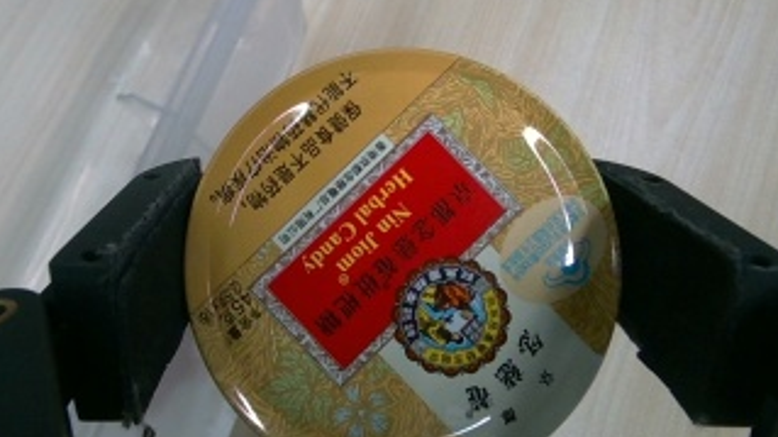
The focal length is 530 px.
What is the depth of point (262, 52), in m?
0.239
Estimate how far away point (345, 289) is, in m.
0.078
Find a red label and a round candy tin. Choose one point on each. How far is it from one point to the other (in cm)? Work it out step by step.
Red label: at (420, 216), depth ≈ 7.9 cm
Round candy tin: at (401, 264), depth ≈ 7.9 cm
Offset in the image plane ≈ 0.8 cm
Depth offset = 7.9 - 7.9 = 0.0 cm
Distance = sqrt(offset in the image plane^2 + depth offset^2) = sqrt(0.8^2 + 0.0^2) = 0.8 cm
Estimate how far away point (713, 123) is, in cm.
23.5
